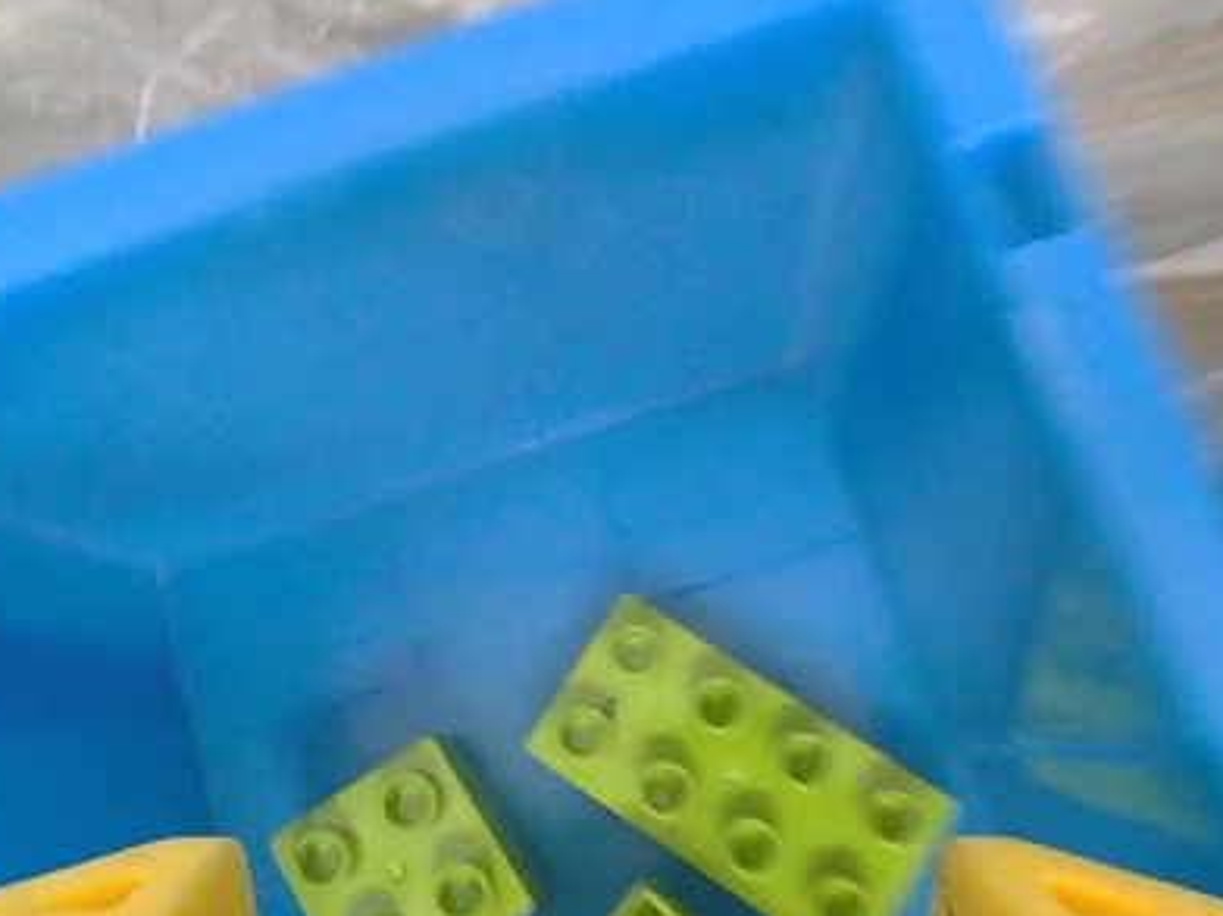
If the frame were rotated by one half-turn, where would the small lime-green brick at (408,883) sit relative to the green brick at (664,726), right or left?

right

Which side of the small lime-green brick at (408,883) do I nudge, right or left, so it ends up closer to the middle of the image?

left

